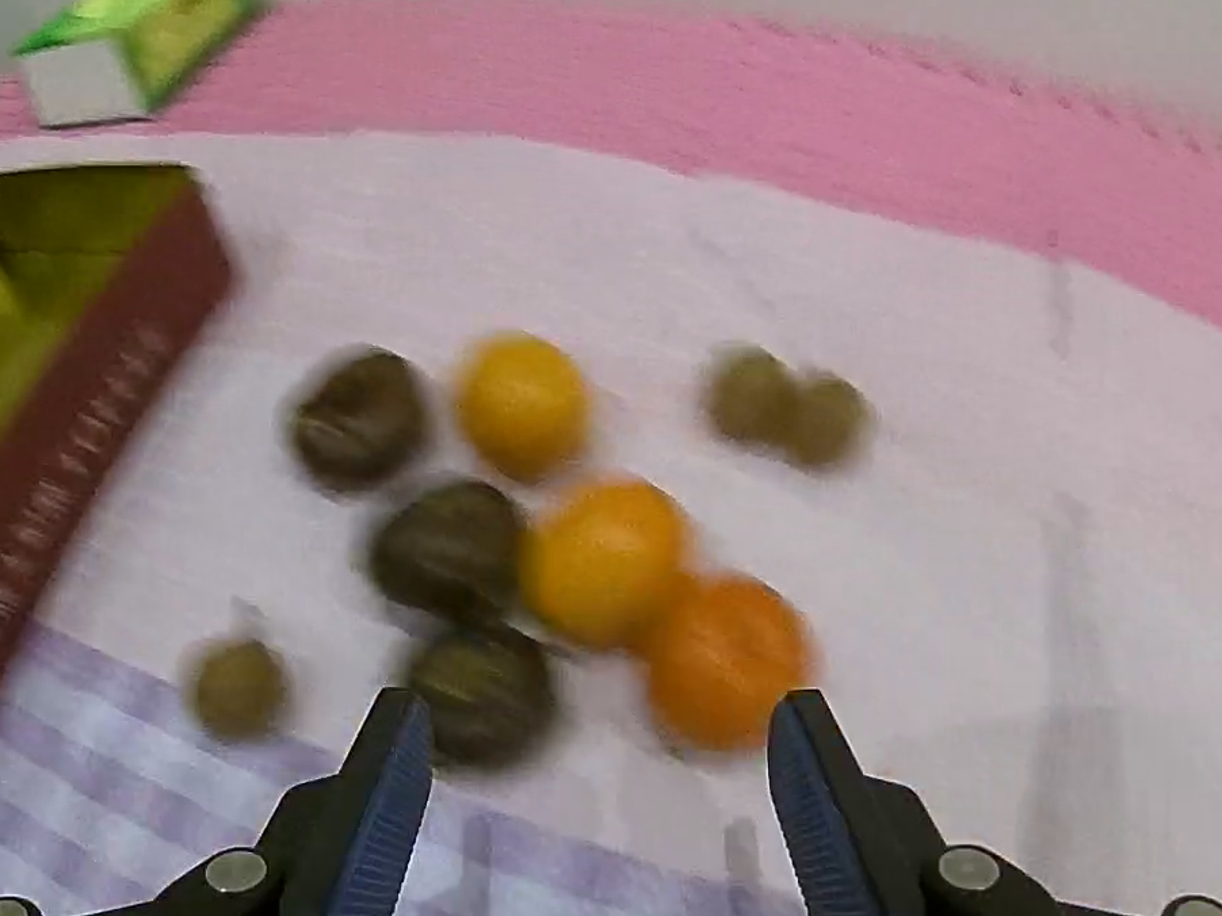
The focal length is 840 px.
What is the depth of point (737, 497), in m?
0.227
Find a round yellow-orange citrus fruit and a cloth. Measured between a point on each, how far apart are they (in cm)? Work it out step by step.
Round yellow-orange citrus fruit: at (606, 557), depth: about 18.4 cm
Cloth: at (1163, 581), depth: about 20.4 cm
Gap in the image plane: about 16.4 cm
Depth gap = 20.4 - 18.4 = 2.0 cm
Distance = sqrt(gap in the image plane^2 + depth gap^2) = sqrt(16.4^2 + 2.0^2) = 16.5 cm
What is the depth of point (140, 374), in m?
0.245
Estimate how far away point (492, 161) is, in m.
0.322
